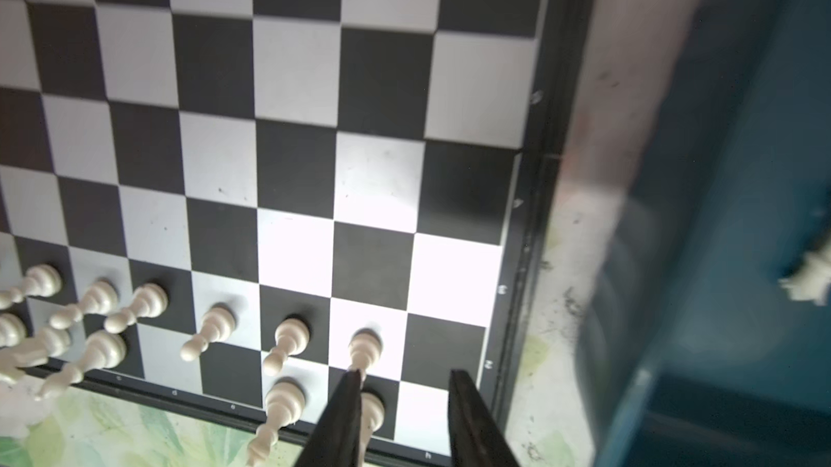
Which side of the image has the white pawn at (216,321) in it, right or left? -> left
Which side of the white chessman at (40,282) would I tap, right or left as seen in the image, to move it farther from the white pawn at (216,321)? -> right
